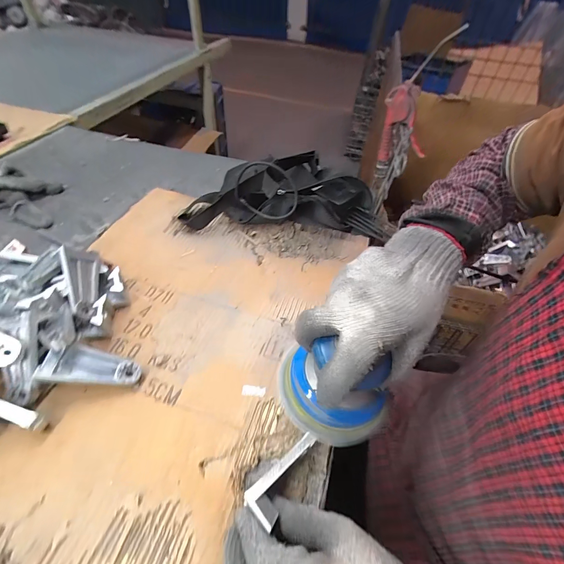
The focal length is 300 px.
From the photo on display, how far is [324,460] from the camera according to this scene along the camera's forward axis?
29.5 centimetres

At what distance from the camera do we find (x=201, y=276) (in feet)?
1.461

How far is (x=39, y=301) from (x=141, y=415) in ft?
0.596

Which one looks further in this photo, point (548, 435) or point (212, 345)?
point (212, 345)

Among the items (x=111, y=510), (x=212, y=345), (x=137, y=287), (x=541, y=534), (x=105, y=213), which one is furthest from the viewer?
(x=105, y=213)

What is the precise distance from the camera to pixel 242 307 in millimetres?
413

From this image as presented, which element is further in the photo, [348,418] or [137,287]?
[137,287]

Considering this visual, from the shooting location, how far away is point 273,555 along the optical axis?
0.678 ft

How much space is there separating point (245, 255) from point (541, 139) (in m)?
0.377

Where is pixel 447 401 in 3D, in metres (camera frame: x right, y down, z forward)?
(0.171, 0.124, 0.308)

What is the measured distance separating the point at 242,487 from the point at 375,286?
0.222 meters

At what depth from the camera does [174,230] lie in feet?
1.648

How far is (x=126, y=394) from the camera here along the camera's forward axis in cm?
32.7

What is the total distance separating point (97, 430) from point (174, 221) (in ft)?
1.072

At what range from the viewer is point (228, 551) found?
231mm

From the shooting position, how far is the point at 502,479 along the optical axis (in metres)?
0.211

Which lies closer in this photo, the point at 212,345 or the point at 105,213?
the point at 212,345

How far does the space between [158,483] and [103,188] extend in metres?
0.538

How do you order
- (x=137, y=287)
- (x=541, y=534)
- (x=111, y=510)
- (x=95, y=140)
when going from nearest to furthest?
(x=541, y=534) → (x=111, y=510) → (x=137, y=287) → (x=95, y=140)

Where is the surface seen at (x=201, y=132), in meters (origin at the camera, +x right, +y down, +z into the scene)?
(-0.410, -0.756, 1.511)

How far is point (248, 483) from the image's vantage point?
284mm

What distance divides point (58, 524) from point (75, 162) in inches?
25.55

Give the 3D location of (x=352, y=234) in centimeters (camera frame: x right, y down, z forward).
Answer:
(12.4, -8.4, 52.6)
